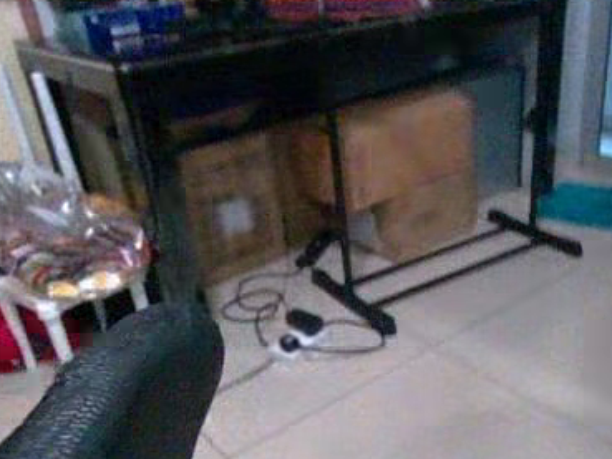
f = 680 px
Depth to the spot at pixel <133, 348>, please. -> ~0.08 metres
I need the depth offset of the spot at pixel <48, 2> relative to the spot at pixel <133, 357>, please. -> ~1.65 metres
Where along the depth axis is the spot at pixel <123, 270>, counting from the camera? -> ~1.41 metres
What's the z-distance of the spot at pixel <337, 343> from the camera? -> ~1.53 metres
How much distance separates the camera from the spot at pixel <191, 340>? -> ~0.09 metres
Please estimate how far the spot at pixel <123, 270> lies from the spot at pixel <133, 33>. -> ~0.57 metres
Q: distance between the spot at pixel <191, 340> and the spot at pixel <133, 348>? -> ~0.01 metres
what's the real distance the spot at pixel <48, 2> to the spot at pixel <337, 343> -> ~1.06 metres
